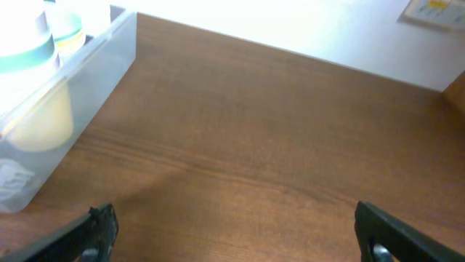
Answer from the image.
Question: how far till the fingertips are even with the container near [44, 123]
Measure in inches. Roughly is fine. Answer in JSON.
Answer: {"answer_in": 4}

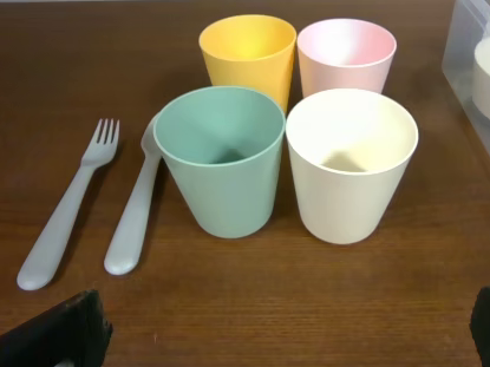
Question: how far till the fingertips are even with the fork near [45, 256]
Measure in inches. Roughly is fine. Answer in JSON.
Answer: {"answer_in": 5}

